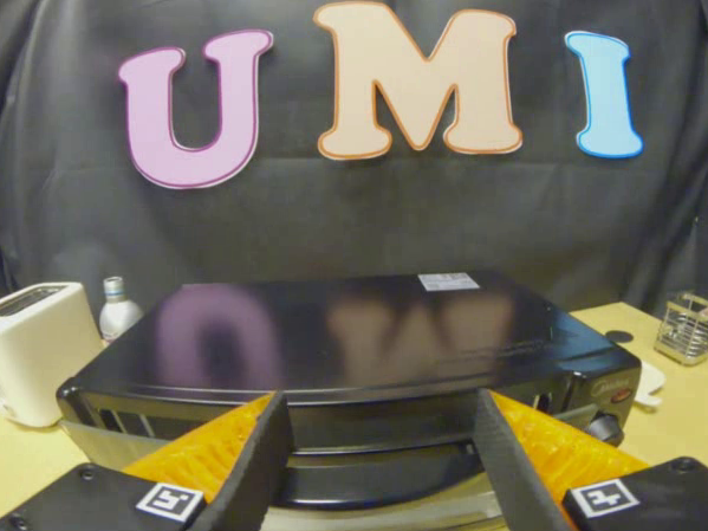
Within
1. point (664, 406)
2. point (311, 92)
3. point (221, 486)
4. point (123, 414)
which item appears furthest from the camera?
point (311, 92)

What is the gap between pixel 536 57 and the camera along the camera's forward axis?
0.55 metres

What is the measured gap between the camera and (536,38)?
20.94 inches

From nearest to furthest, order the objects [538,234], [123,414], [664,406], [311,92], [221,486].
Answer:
[221,486], [123,414], [664,406], [311,92], [538,234]

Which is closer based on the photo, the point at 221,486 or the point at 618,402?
the point at 221,486

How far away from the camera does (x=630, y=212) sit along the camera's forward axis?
64.5 centimetres

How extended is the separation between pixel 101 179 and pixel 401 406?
2.232 feet

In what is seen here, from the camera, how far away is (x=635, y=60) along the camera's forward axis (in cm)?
54.5

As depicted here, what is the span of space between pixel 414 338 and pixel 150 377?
0.15m

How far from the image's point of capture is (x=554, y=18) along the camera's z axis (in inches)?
20.32

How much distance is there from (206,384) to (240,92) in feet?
1.79

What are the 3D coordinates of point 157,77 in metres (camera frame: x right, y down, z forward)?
(-0.350, -0.364, 0.532)

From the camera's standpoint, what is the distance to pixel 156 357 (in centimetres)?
20.2

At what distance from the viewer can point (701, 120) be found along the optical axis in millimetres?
594

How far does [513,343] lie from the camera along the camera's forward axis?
209 millimetres

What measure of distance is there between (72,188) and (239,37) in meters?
0.43

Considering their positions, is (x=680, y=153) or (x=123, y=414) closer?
(x=123, y=414)

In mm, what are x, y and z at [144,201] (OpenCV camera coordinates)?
(-365, -122, 594)

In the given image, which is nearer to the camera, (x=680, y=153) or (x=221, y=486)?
(x=221, y=486)

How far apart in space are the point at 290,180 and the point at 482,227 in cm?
33.5

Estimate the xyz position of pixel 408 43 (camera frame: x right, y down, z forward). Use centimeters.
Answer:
(8.0, -41.4, 52.8)

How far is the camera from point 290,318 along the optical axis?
0.26 m

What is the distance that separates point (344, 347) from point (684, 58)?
3.541 feet
